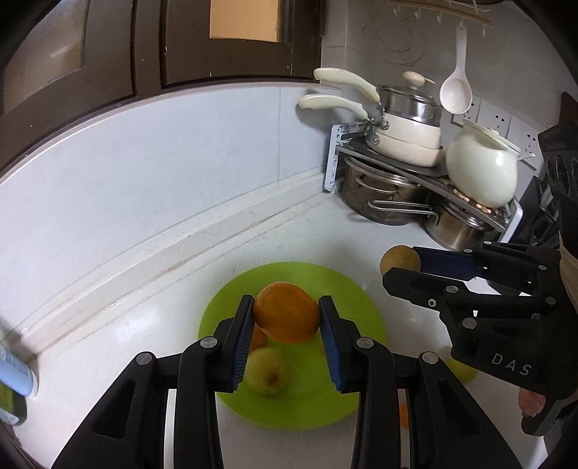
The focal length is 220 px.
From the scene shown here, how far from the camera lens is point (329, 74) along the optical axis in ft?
0.89

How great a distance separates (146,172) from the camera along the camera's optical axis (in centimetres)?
23.4

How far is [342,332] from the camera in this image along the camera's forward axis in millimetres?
86

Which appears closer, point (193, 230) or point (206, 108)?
point (206, 108)

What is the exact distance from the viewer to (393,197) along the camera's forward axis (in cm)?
37.2

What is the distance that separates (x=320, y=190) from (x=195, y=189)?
296 millimetres

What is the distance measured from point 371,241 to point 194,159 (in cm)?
32.7

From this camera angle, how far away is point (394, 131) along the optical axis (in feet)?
1.09

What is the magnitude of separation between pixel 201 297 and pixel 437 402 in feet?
0.97

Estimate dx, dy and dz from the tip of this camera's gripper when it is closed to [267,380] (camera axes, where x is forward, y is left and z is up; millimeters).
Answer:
(39, 16, -85)

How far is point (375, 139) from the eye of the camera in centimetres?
36.4

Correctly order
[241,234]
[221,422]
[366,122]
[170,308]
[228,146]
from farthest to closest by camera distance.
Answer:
[366,122] > [241,234] > [228,146] > [170,308] > [221,422]

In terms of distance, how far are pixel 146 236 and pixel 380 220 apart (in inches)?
16.68

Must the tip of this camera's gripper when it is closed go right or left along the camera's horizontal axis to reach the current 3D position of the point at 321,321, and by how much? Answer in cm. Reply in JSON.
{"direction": "right", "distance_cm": 1.8}

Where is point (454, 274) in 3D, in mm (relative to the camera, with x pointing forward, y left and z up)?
(119, -115, -20)

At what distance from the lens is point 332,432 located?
0.536 ft

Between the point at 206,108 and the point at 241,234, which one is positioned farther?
the point at 241,234

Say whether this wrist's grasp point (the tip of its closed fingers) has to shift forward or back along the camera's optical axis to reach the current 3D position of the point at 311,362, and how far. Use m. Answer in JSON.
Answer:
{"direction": "forward", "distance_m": 0.091}

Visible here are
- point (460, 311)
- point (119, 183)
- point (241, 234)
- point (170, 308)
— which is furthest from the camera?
point (241, 234)

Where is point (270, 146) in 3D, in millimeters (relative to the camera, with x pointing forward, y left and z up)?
(359, 28, 171)

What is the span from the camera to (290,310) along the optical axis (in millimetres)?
102

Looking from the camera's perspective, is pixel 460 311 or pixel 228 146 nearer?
pixel 460 311

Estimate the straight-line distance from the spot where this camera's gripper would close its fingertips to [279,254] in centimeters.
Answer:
22.7

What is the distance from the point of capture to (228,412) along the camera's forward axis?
0.583 feet

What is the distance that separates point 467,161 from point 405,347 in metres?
0.30

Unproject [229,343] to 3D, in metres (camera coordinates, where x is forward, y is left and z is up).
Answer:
(0.080, 0.023, -0.039)

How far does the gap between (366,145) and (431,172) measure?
147 millimetres
